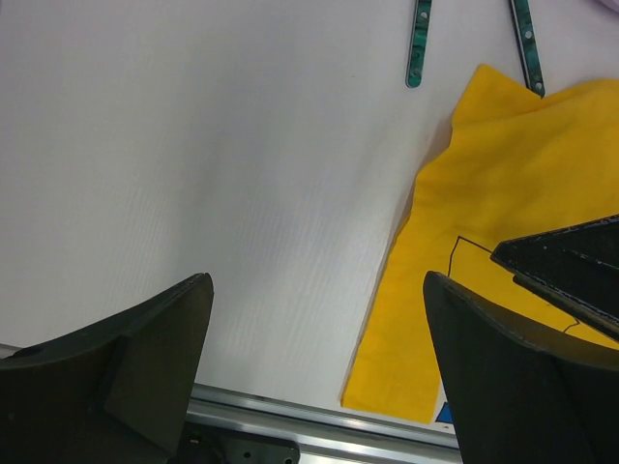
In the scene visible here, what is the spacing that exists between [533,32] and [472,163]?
0.13 metres

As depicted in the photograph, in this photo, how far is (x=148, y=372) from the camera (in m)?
0.09

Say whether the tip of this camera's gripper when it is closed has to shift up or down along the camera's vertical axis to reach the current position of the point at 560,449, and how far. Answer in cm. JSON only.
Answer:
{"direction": "down", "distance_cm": 2.0}

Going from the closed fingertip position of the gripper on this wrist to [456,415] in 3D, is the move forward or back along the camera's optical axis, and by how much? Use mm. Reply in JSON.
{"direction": "back", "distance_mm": 34}

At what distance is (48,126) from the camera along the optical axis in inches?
11.60

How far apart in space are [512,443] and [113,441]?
0.09m

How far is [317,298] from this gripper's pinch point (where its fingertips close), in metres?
0.20

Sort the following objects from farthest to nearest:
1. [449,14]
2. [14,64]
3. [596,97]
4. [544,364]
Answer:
[596,97], [449,14], [14,64], [544,364]

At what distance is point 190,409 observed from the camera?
1.126ft

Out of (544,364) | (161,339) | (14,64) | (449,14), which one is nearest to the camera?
(544,364)

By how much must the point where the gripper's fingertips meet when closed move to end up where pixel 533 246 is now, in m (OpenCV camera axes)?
(0.122, -0.012, 0.062)

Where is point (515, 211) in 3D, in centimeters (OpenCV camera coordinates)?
(19.4, -2.1, 36.1)

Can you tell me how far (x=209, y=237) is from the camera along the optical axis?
1.067 ft

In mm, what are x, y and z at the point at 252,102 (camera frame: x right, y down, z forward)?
(-51, -108, 315)

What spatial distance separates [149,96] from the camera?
302mm

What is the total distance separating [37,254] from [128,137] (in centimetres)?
12.2

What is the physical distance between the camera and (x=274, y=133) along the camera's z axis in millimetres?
320

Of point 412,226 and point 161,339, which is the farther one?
point 412,226

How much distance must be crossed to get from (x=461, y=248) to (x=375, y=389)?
0.16 m

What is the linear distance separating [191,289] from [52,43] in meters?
0.28

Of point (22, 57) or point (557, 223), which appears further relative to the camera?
point (557, 223)

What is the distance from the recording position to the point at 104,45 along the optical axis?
0.29 metres

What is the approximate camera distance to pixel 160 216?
31.7 cm

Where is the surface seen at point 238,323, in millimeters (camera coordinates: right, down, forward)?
(-68, 82, 340)

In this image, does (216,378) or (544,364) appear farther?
(216,378)

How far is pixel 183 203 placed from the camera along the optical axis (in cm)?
31.8

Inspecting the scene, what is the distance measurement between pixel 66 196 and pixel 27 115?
2.65 inches
